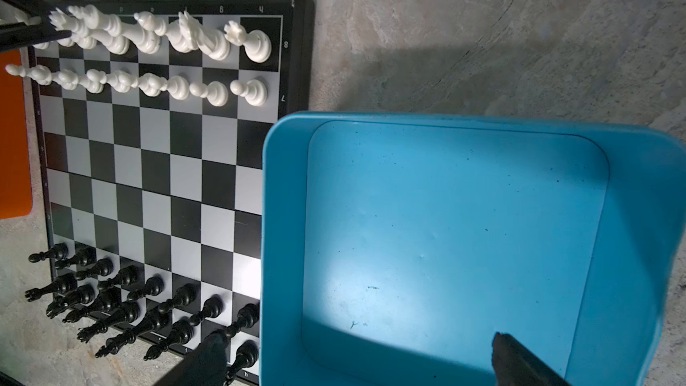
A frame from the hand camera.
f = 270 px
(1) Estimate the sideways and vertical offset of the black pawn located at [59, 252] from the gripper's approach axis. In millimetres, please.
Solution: The alignment correction needed for the black pawn located at [59, 252] in the gripper's own frame is 293 mm to the left and 79 mm down.
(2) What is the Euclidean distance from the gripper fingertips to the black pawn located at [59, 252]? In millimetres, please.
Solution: It measures 341 mm.
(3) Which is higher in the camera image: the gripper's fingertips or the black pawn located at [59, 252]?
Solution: The black pawn located at [59, 252] is higher in the camera image.
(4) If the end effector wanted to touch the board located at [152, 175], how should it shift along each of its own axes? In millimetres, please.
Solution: It's 169 mm to the left, 0 mm up and 148 mm forward.
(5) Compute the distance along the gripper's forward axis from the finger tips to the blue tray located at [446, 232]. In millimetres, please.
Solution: I'd say 86 mm.
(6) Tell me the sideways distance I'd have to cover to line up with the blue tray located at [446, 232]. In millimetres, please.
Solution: Something like 60 mm to the right.
